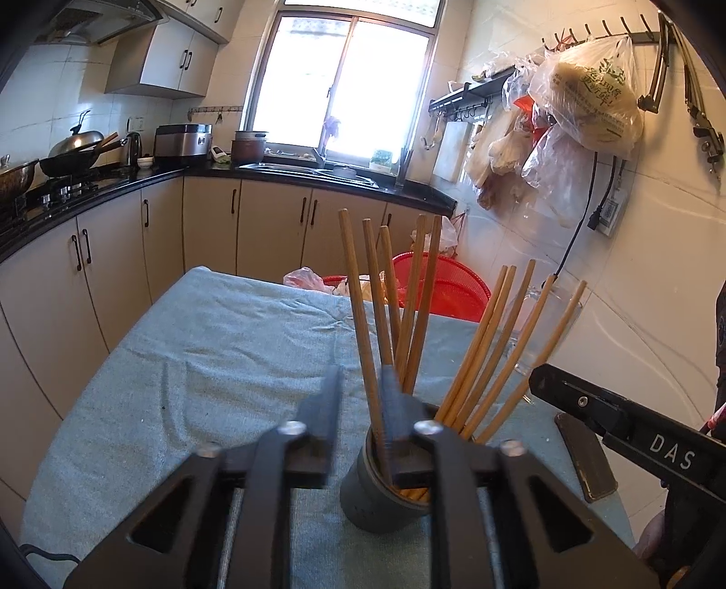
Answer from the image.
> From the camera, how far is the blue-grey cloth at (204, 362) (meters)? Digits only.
0.29
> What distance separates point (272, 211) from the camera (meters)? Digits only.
1.29
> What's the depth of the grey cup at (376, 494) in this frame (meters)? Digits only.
0.14
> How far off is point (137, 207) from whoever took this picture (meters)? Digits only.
0.84
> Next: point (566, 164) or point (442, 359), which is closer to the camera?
point (442, 359)
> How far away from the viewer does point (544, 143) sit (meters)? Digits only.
0.47
